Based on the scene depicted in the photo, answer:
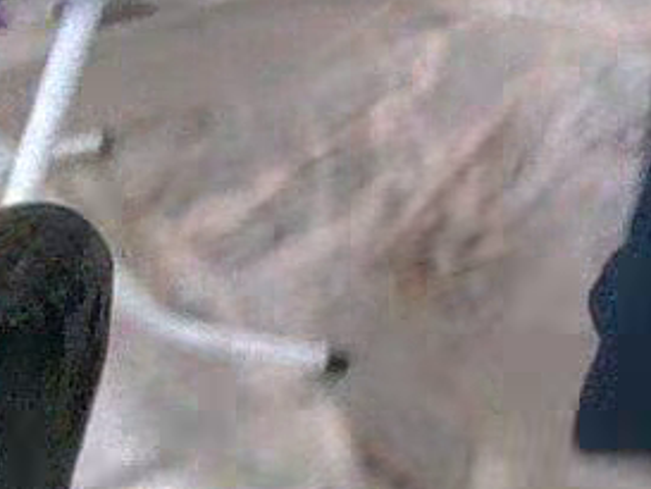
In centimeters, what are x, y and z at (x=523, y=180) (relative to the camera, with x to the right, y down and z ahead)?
(27.7, -9.0, 133.2)

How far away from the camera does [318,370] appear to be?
3.433 feet

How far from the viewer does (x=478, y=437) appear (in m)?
1.000

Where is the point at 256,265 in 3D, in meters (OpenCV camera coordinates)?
(-0.082, 0.025, 1.161)

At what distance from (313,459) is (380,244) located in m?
0.335

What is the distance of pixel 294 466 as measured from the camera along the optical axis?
37.73 inches

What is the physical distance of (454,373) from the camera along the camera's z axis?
106.3 centimetres

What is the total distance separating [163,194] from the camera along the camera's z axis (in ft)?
4.078

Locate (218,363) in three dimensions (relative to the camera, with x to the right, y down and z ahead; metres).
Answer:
(-0.114, 0.128, 1.044)

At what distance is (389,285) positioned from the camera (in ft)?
3.793

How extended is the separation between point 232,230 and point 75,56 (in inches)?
21.68

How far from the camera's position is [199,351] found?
41.45 inches

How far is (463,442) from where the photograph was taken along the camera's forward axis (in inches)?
39.09

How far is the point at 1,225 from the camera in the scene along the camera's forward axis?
0.294 feet
